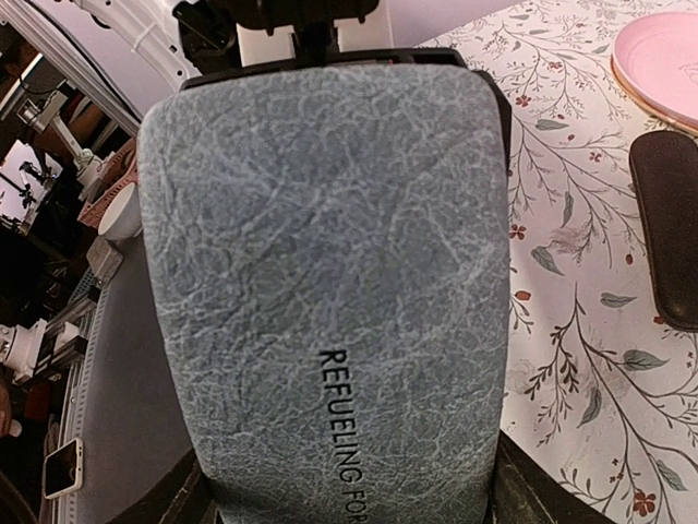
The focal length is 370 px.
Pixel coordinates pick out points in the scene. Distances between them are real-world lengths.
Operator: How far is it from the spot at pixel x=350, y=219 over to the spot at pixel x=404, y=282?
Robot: approx. 1.4 centimetres
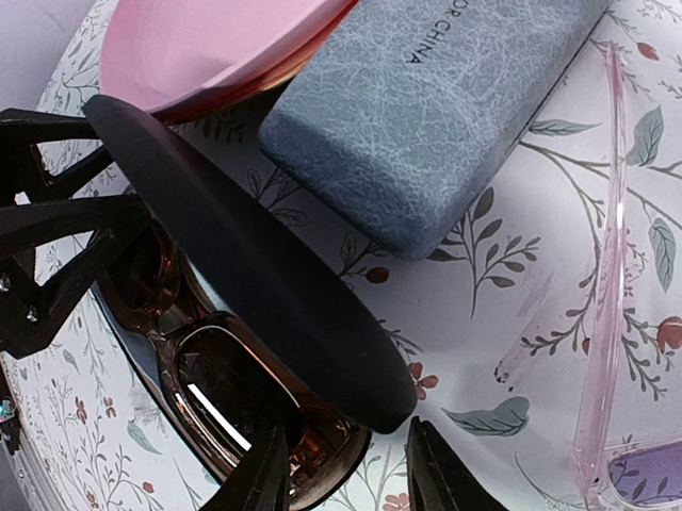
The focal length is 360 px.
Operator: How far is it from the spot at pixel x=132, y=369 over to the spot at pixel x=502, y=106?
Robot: approx. 20.6 centimetres
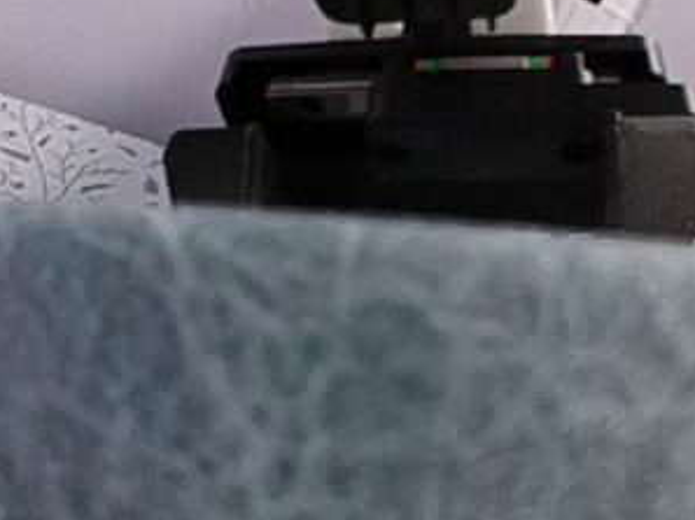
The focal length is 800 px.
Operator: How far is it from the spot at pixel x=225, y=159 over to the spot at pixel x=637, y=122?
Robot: approx. 8.3 centimetres
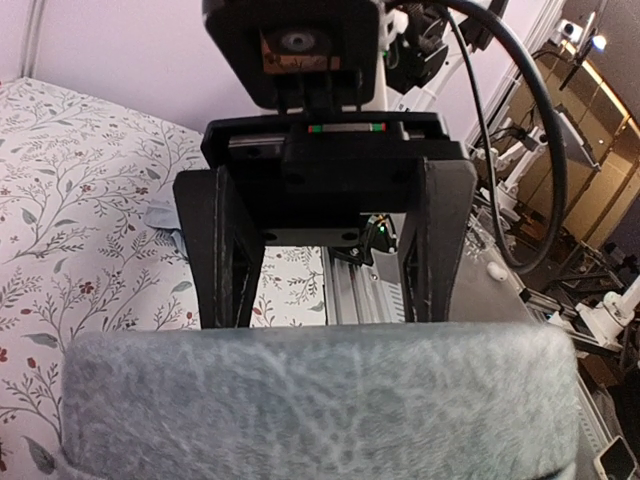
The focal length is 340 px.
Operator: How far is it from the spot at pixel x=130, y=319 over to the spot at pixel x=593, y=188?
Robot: approx. 516.5 centimetres
